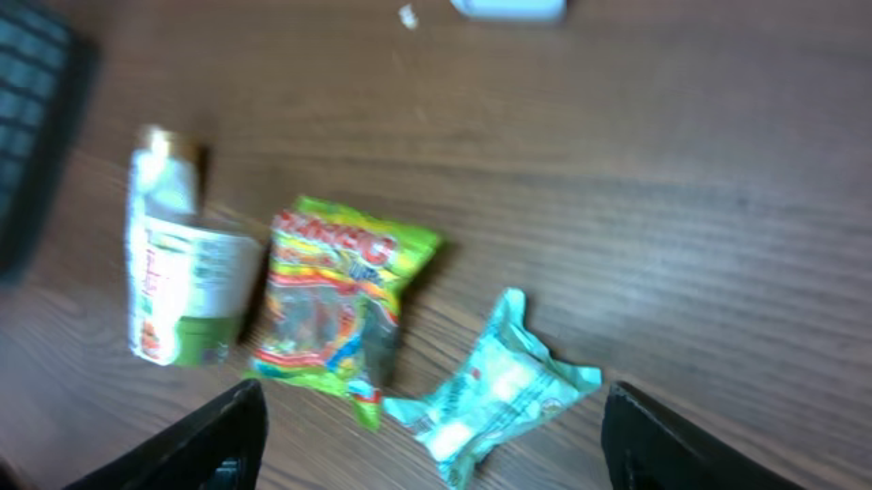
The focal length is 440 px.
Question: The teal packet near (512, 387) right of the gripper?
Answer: Yes

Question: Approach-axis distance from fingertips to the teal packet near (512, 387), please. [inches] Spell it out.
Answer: Five inches

